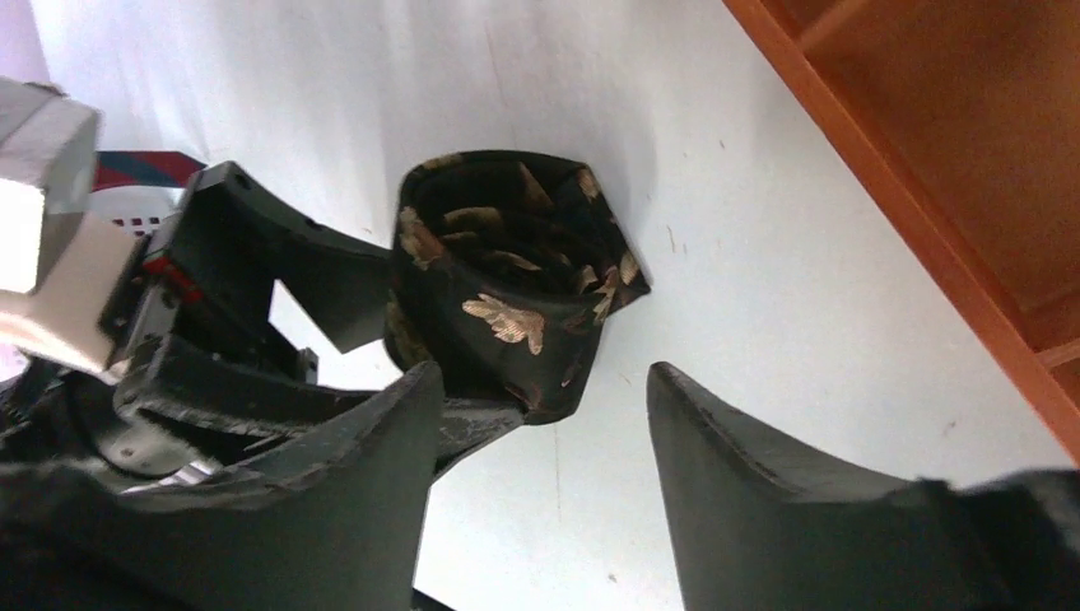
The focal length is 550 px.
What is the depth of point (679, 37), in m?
0.188
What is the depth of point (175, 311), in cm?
17.7
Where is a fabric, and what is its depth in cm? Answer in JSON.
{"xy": [515, 270], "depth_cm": 20.2}
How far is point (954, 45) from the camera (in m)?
0.142
